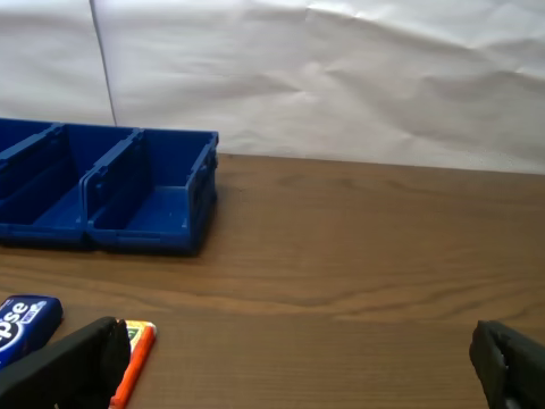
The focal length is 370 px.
how much further does the gripper need to advance to be level with the blue pack
Give it in centimeters.
~11.1 centimeters

If I wanted my jaws lined up with the blue pack, how far would I slide sideways in centimeters?
Left by 20.3 centimeters

need to line the fingers up with the blue tray at (82,200), which way, left or right?
Left

Tell me the along-axis distance from the gripper's tips to the blue tray at (82,200). Give it in centimeters.
~22.6 centimeters

